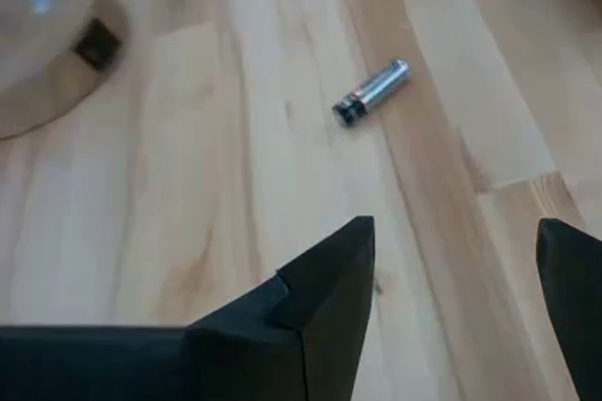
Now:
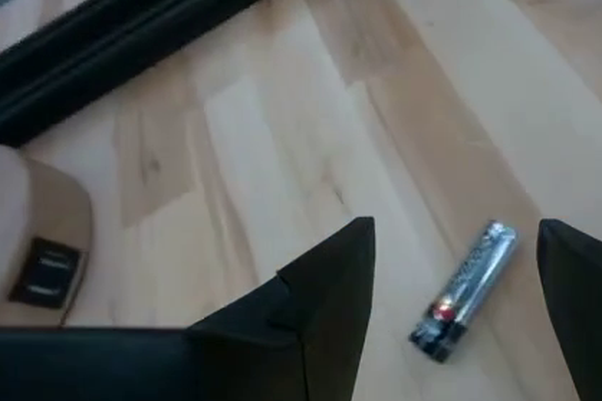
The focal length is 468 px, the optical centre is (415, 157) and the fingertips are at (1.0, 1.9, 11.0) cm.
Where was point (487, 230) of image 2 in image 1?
[393, 61]
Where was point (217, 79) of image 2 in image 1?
out of view
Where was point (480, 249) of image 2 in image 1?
[385, 69]
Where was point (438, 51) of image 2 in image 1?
out of view
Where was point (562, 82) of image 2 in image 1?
[464, 3]
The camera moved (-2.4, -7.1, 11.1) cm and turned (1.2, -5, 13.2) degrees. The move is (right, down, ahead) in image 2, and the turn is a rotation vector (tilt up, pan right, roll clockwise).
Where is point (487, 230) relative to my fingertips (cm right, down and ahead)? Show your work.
Match in image 1: (393, 61)
Lens distortion: small
With the camera's turn undone = (393, 61) rotated by (-1.2, 5, -13.2) degrees = (413, 74)
Parallax in y = 74 − 230 = -156 px
Pixels from centre = 74 − 157 = -83 px
Depth = (focal length × move down − pixels from centre × move ahead) ÷ parallax = (468 × (-7.1) − (-83) × 11.1) ÷ (-156) = (-3322.8 − (-921.3)) ÷ (-156) = -2401.5 ÷ (-156) = 15.4 cm
Right of the camera = (x − centre x) × depth ÷ focal length = (487 − 415) × 15.4 ÷ 468 = 2.4 cm
Down from the camera = (y − centre y) × depth ÷ focal length = (230 − 157) × 15.4 ÷ 468 = 2.4 cm
From the fingertips = (right, down, depth) − fingertips = (2.4, 2.4, 15.4) − (1.0, 1.9, 11.0) = (1.4, 0.5, 4.4) cm
Would the fingertips close on that exact spot? no
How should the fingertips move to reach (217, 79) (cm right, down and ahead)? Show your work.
Match in image 1: out of view, so can't triangulate
Estimated depth ≈ 25.9 cm
Right of the camera = (x − centre x) × depth ÷ focal length = (217 − 415) × 25.9 ÷ 468 = -11.0 cm
Down from the camera = (y − centre y) × depth ÷ focal length = (79 − 157) × 25.9 ÷ 468 = -4.3 cm
From the fingertips = (right, down, depth) − fingertips = (-11.0, -4.3, 25.9) − (1.0, 1.9, 11.0) = (-12.0, -6.2, 14.9) cm
Would the fingertips close on that exact spot? no
